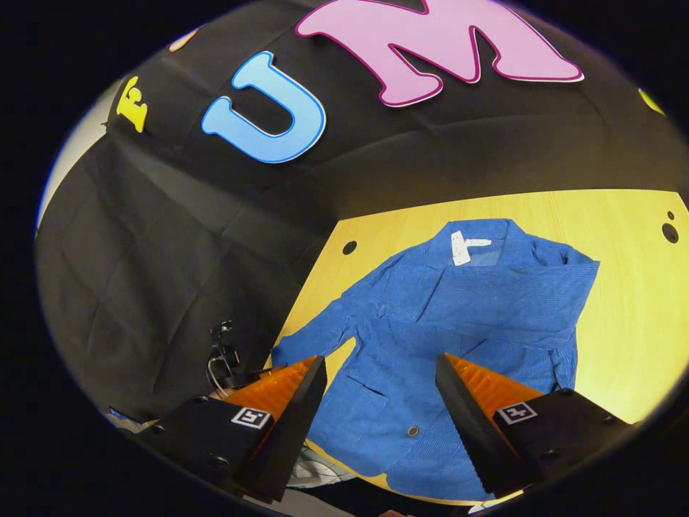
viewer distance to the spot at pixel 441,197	53.5 cm
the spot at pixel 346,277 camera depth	64.5 cm
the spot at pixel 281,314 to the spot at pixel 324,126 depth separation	68.2 cm
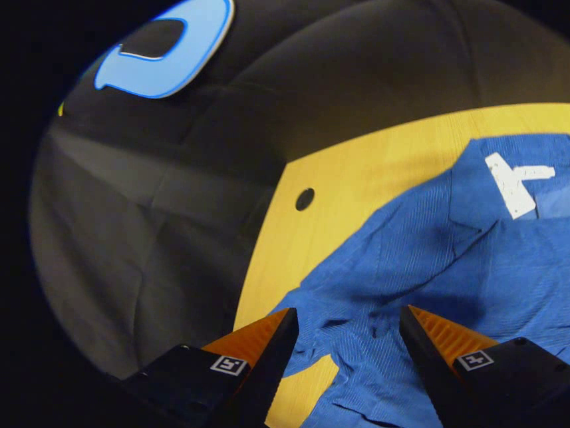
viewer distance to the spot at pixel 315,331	25.8 cm
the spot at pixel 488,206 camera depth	14.5 cm
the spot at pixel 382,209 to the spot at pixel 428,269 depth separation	9.0 cm
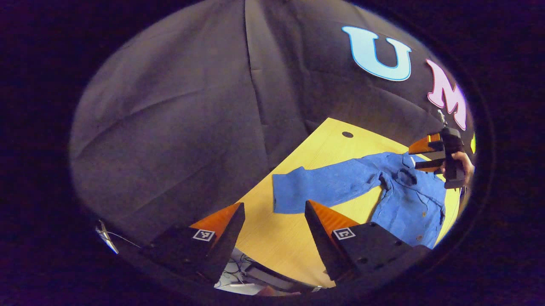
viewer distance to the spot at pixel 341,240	6.2 cm
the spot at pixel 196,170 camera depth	51.3 cm
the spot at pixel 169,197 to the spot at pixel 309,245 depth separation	23.1 cm
